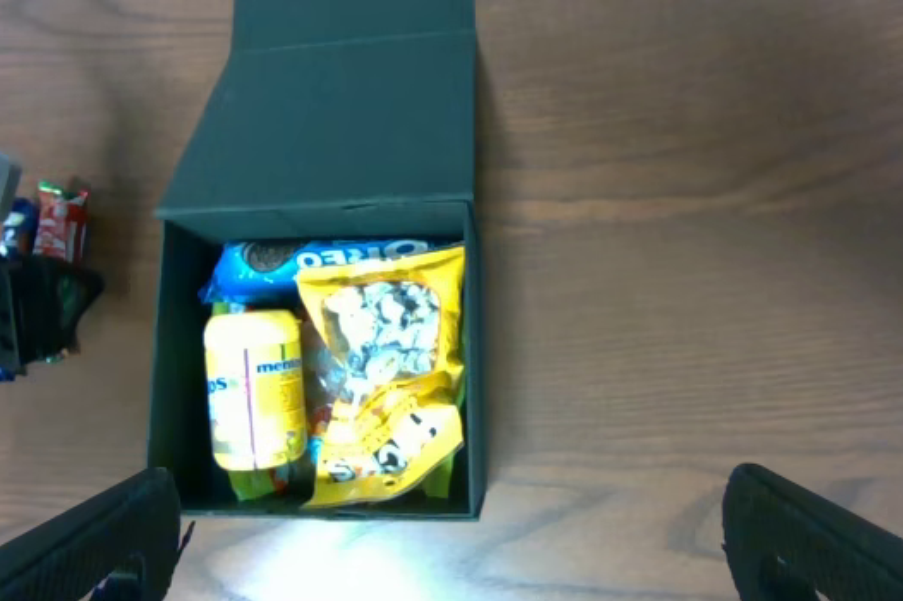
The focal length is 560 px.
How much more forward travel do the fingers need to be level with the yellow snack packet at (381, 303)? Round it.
About 24 centimetres along the axis.
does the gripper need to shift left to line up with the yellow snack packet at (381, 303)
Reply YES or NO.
YES
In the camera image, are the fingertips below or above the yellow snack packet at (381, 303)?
In the camera image, the fingertips are below the yellow snack packet at (381, 303).
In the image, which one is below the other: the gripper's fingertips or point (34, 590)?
In the image, point (34, 590) is below the gripper's fingertips.
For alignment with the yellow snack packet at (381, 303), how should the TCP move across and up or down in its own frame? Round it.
Shift 4 centimetres left and 7 centimetres down.
